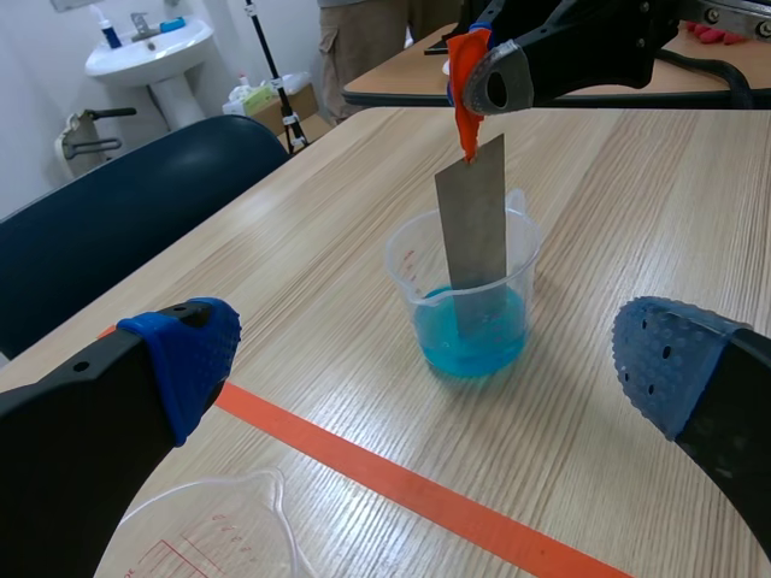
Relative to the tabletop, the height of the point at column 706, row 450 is 169 millimeters.
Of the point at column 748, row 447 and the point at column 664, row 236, the point at column 748, row 447 is higher.
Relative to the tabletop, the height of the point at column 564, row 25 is 200 millimeters.
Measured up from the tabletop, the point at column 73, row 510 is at 195 millimeters.
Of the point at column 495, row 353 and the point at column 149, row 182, the point at column 495, row 353 is lower.
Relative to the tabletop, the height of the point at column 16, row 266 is 41 millimeters.
